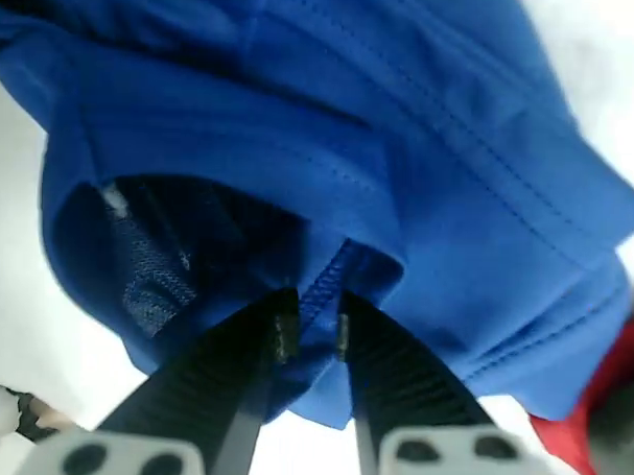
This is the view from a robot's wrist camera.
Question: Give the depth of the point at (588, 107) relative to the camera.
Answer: 11.2 centimetres

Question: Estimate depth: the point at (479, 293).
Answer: 12.9 centimetres

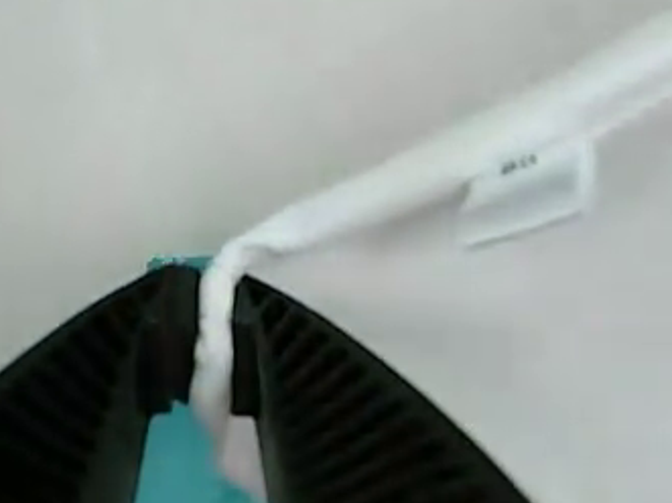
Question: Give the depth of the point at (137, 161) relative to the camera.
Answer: 31.4 centimetres

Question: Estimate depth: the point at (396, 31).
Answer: 29.2 centimetres

